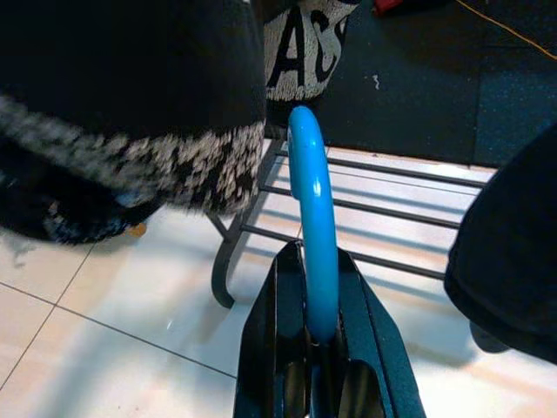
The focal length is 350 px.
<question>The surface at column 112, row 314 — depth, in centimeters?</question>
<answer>80.2 cm</answer>
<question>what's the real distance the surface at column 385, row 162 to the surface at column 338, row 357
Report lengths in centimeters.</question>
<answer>81.9 cm</answer>
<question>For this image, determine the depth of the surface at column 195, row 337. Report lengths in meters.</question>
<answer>0.727 m</answer>
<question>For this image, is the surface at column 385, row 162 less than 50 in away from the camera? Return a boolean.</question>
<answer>True</answer>
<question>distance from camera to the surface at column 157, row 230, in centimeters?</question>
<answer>89.7 cm</answer>
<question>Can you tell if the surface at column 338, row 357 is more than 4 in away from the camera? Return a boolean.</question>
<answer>False</answer>
